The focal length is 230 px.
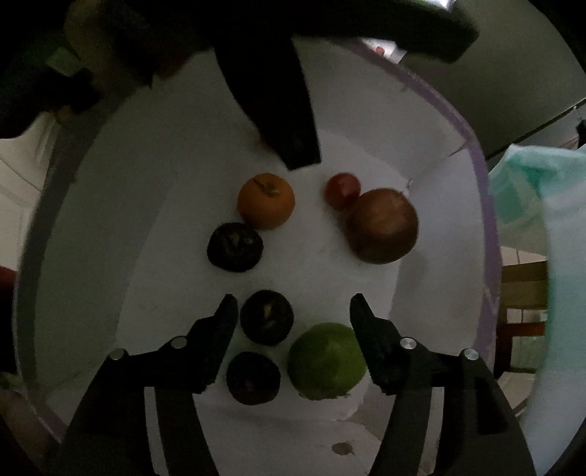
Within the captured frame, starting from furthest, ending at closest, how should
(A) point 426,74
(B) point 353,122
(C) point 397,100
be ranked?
(A) point 426,74
(B) point 353,122
(C) point 397,100

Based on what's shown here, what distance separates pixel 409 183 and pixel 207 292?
22.9 cm

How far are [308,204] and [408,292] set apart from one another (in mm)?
120

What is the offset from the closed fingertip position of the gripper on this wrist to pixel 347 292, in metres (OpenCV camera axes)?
(0.049, 0.010, 0.074)

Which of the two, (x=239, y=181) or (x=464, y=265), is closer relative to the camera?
(x=464, y=265)

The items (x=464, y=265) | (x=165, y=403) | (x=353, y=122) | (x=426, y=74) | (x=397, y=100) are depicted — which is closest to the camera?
(x=165, y=403)

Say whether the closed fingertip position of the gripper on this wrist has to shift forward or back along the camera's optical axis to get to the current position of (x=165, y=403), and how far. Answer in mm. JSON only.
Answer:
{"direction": "back", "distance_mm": 89}

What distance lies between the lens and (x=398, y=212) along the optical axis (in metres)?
0.164

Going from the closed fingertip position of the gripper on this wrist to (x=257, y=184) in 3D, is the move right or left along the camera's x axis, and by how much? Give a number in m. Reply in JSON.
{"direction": "left", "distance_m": 0.029}

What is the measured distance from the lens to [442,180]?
0.171 m

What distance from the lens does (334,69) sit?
15.8 centimetres

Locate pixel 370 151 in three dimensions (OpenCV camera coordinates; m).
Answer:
(0.087, -0.103, 0.234)

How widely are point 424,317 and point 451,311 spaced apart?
0.022 m

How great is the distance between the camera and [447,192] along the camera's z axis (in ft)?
0.534

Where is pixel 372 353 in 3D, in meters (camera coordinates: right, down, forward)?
(0.030, 0.043, 0.076)

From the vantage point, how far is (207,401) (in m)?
0.157

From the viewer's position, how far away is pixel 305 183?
0.705ft

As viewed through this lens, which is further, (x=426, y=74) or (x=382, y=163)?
(x=426, y=74)

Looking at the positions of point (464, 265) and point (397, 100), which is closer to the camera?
point (464, 265)

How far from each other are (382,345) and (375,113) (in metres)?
0.207

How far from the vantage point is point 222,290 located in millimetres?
182

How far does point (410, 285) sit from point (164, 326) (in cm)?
21.3

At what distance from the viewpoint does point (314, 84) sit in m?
0.180

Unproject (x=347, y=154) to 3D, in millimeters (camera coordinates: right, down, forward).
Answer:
(60, -98, 236)

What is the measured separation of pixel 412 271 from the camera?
0.562 feet

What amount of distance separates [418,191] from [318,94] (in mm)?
140

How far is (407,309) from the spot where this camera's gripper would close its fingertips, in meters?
0.095
